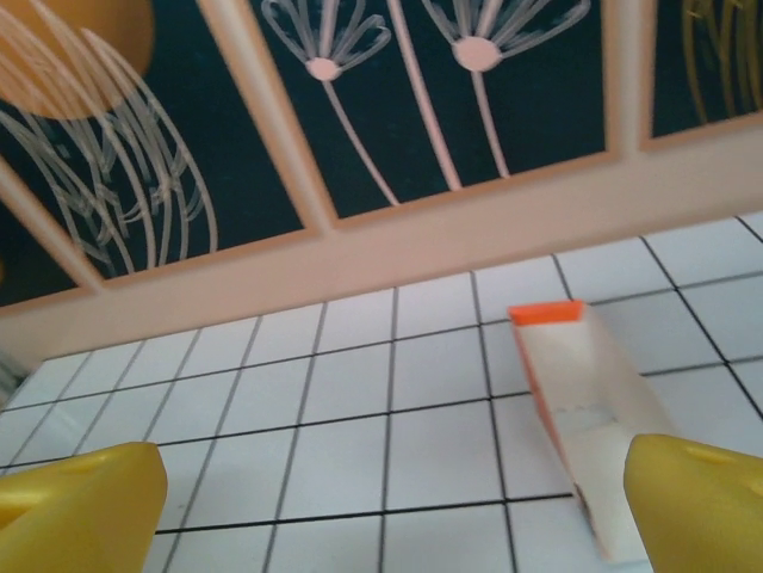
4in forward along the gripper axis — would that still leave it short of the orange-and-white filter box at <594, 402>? Yes.
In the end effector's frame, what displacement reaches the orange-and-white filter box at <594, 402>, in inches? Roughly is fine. The fingertips will meet the orange-and-white filter box at <594, 402> after a gripper-frame move of 7in right, 7in down and 9in forward.
